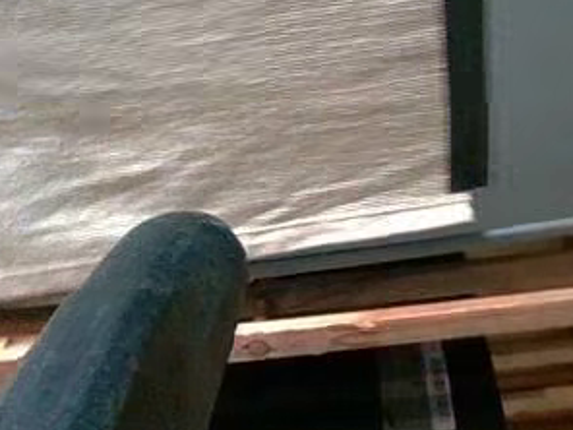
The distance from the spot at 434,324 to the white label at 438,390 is 18.0 cm.
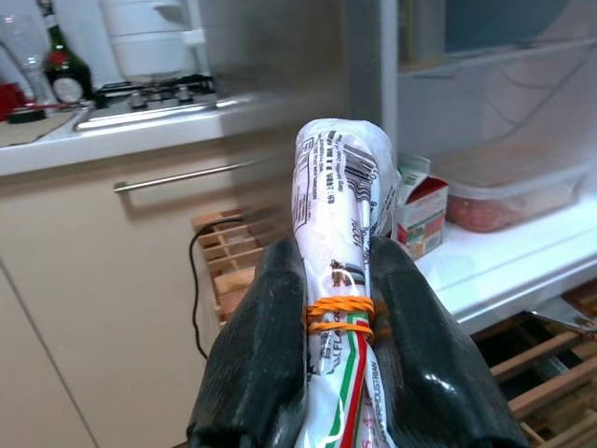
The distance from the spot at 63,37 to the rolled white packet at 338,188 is 100.2 cm.
